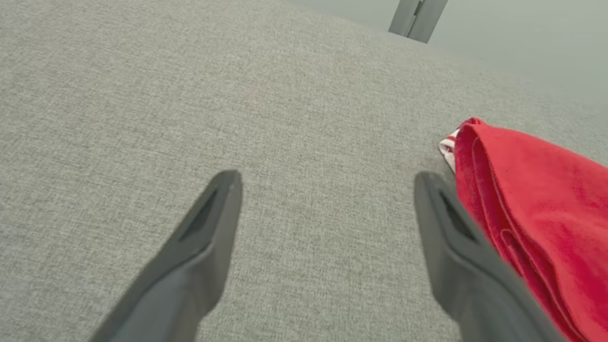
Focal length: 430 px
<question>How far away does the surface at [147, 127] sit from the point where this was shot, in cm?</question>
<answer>About 23.3cm from the camera.</answer>
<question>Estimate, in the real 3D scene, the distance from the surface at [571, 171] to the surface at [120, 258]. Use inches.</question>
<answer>Close to 9.4in.</answer>
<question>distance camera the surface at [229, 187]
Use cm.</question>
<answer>About 9.6cm from the camera.</answer>
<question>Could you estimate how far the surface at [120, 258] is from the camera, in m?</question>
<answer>Roughly 0.180m.</answer>
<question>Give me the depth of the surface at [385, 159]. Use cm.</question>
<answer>Looks like 26.3cm.</answer>
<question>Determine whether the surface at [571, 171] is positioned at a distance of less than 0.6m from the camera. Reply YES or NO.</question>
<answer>YES.</answer>
